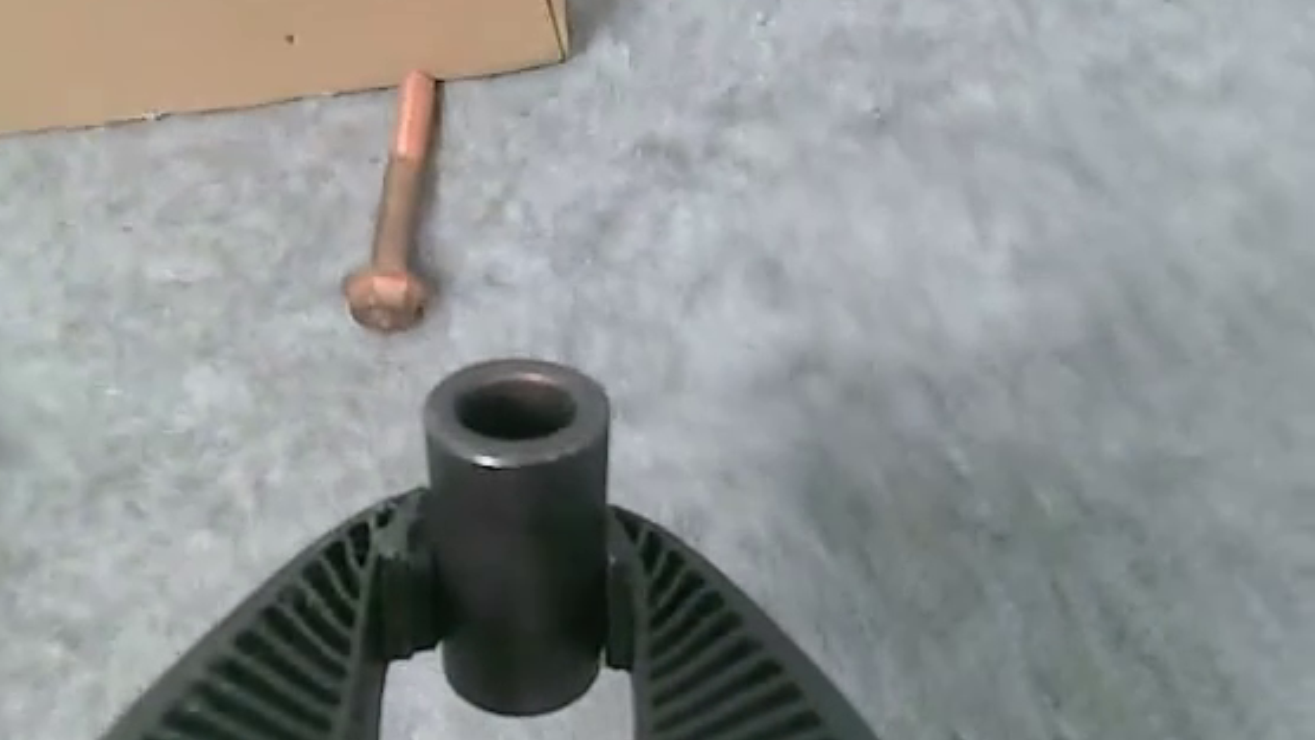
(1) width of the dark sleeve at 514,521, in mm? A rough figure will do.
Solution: 20 mm.
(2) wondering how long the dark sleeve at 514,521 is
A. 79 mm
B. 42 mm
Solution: B
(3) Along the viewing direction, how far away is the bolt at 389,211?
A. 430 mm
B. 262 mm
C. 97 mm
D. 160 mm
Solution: B
